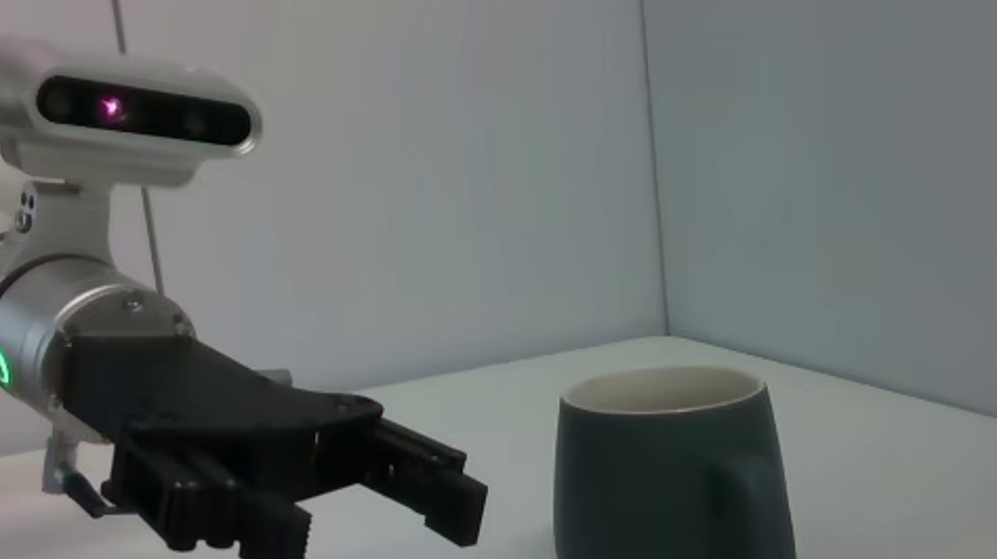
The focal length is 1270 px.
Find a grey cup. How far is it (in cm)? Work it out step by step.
Position in the image: (669, 499)
Endpoints: (554, 514), (784, 491)
Size in pixels = √((784 - 554)² + (514 - 491)²) = 231 px
True size ≈ 9.1 cm
Distance = focal length × true size / size in pixels = 1270 × 9.1 / 231 = 50.0 cm
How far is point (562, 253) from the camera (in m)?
1.001
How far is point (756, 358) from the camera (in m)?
0.938
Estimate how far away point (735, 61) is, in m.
0.903
